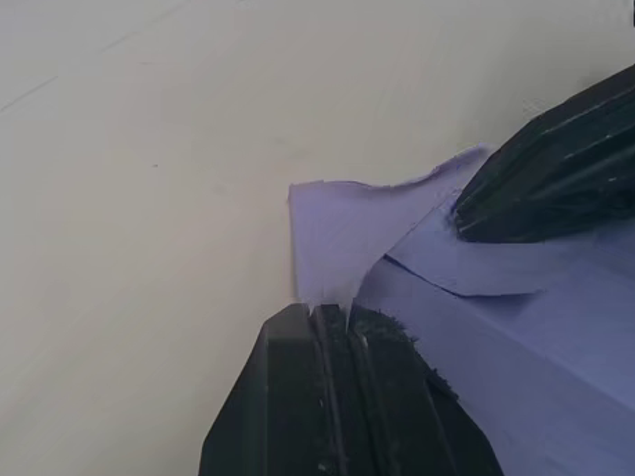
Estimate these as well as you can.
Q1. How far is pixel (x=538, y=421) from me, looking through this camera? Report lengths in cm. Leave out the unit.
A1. 10.0

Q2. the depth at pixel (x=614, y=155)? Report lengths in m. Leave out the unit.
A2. 0.131

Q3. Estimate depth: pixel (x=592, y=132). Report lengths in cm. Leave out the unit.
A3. 13.3

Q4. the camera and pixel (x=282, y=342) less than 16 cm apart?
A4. yes

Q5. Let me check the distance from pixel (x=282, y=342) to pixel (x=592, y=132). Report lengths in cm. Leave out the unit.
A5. 9.9

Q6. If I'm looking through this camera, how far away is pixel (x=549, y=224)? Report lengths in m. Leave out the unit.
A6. 0.135

